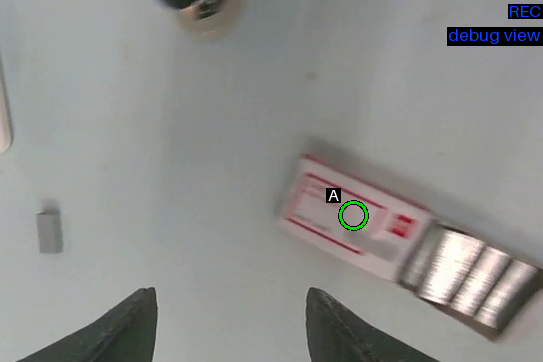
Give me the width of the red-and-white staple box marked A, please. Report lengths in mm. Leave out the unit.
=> 38
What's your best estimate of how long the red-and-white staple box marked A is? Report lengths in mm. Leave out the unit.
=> 68
